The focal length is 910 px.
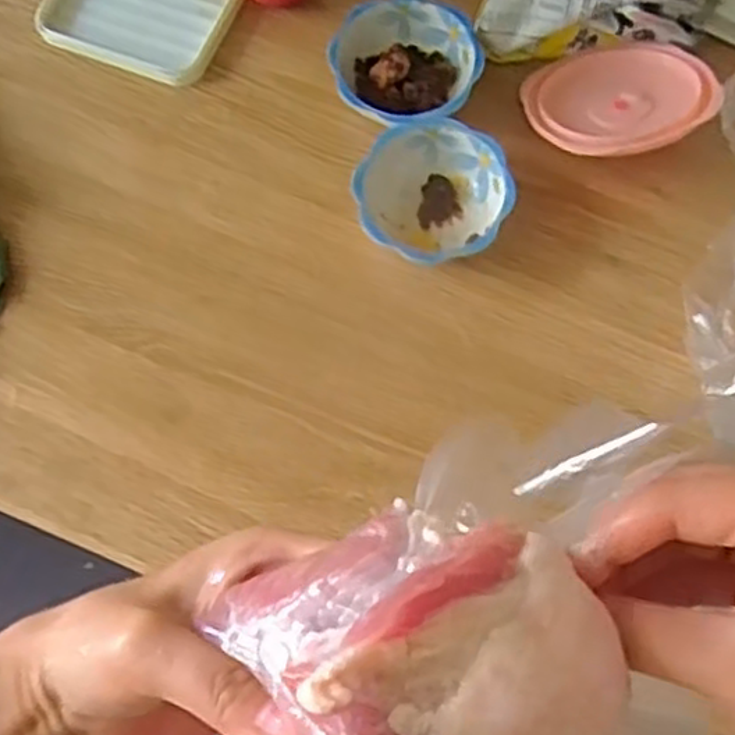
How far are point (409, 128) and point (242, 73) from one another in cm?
16.1

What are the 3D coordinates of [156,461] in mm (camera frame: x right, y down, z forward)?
(-144, 64, 627)

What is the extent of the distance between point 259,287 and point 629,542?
423 mm

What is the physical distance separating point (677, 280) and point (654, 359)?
65 millimetres

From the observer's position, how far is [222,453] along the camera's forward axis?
0.59m

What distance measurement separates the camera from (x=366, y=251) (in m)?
0.63

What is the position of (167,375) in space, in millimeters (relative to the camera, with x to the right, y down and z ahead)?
(-133, 5, 610)

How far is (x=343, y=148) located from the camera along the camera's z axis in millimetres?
675

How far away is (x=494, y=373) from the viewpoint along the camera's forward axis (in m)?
0.59

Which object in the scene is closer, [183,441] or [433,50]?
[183,441]

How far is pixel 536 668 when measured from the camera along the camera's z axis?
0.703 feet

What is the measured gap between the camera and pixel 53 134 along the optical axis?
0.69 meters

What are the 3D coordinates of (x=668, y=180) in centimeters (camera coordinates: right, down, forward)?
(22.2, -13.8, 66.0)

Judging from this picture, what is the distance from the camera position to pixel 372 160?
2.026 ft

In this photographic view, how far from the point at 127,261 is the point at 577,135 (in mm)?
328

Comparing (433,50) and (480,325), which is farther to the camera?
(433,50)

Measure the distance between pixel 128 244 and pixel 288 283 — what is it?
128 millimetres

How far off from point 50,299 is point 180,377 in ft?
0.44

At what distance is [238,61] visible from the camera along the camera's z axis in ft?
2.30

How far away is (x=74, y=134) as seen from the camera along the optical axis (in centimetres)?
68.8
